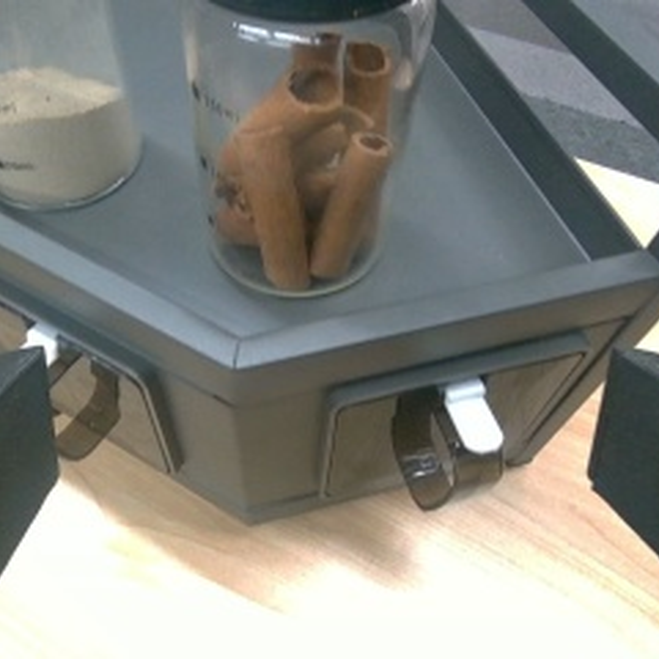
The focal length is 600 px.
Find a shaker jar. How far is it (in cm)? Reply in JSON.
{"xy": [306, 64], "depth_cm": 12.7}
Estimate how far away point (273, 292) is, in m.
0.180
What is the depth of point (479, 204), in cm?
20.0
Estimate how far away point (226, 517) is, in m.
0.268
